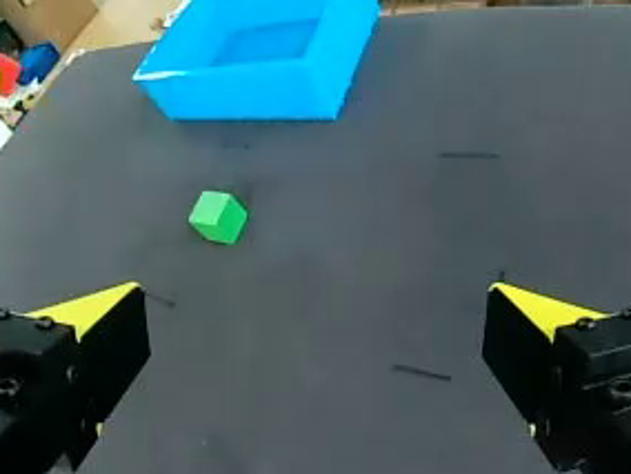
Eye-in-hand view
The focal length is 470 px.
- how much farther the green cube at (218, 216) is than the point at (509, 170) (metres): 0.052
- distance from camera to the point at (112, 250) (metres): 0.436
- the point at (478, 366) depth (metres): 0.256
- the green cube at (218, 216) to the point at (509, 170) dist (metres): 0.219
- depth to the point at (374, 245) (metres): 0.326
